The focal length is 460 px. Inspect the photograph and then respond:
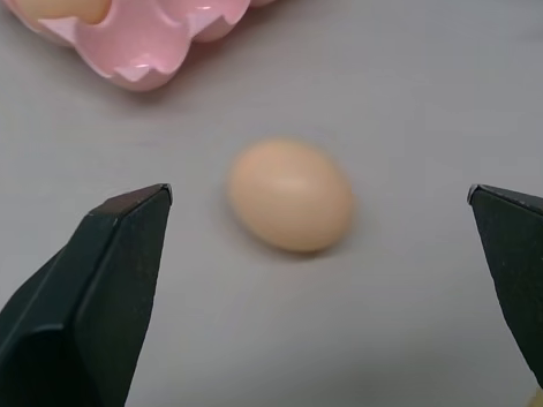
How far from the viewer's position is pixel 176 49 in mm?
203

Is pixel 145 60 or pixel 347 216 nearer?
pixel 347 216

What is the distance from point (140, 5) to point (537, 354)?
0.20 m

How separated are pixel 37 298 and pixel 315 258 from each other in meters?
0.12

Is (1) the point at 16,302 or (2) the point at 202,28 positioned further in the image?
(2) the point at 202,28

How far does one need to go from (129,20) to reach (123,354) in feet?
0.58

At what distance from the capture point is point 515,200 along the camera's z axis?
86mm

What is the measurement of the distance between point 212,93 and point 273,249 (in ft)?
0.29

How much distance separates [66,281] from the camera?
0.06m

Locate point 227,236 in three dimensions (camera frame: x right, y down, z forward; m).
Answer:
(-0.016, 0.012, 0.170)

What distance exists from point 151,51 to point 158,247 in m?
0.14

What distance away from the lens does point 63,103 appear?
0.20 meters

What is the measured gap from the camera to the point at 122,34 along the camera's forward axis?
0.21 m

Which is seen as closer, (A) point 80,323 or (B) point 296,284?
(A) point 80,323

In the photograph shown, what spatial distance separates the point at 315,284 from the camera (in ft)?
0.53

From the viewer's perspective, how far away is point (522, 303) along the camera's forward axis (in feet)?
0.27

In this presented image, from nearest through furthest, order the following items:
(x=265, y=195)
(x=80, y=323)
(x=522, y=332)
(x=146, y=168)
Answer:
1. (x=80, y=323)
2. (x=522, y=332)
3. (x=265, y=195)
4. (x=146, y=168)

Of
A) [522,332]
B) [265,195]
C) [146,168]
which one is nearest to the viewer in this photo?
[522,332]

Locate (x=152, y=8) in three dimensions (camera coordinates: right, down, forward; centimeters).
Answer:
(-5.6, -9.2, 20.8)

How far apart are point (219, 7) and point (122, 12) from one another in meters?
0.05

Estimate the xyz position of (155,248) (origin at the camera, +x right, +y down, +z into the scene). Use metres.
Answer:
(-0.023, 0.009, 0.091)

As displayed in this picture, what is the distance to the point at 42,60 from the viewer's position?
21.4 centimetres

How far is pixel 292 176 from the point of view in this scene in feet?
0.49
